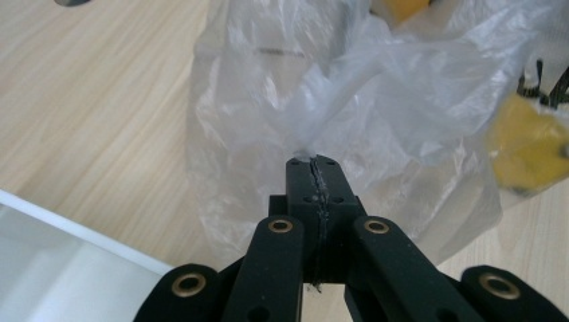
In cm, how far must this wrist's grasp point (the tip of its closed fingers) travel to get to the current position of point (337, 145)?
3.6

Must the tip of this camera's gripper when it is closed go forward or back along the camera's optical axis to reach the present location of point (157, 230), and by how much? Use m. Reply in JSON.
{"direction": "forward", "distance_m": 0.089}

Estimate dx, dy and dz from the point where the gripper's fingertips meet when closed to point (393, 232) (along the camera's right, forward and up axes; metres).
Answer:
(0.017, -0.043, -0.010)

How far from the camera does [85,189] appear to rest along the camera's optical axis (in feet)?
0.709

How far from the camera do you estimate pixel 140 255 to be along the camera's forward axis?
0.118 m

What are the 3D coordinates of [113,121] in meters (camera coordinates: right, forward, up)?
(-0.143, 0.242, 0.033)

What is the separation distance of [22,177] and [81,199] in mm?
54

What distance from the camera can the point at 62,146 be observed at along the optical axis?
0.233 m

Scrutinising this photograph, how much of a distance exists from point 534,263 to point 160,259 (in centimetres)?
24.8

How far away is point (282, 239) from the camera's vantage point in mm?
68

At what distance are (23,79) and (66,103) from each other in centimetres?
5.5

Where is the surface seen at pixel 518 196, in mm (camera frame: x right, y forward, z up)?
(169, 208, -26)

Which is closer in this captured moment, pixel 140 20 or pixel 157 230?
pixel 157 230

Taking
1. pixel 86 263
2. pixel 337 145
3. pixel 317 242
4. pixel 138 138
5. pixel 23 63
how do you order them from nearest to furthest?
pixel 317 242 < pixel 337 145 < pixel 86 263 < pixel 138 138 < pixel 23 63

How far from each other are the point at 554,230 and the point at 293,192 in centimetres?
21.9

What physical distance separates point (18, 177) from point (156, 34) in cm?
17.1

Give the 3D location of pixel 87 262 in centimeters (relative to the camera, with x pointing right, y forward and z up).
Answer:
(-13.1, 19.2, -6.7)

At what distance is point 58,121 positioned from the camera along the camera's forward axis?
0.797 ft

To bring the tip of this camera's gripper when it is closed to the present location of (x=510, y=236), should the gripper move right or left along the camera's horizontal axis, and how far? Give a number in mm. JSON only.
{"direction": "right", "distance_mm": 146}

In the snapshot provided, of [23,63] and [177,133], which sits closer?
[177,133]

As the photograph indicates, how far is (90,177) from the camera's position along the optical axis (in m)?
0.220

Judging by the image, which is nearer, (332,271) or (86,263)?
(332,271)

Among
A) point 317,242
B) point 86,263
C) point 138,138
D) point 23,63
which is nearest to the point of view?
point 317,242

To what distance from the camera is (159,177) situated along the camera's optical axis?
0.721 ft

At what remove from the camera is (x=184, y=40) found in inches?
11.06

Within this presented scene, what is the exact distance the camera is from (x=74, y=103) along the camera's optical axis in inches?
9.86

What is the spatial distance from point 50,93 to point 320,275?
0.966 feet
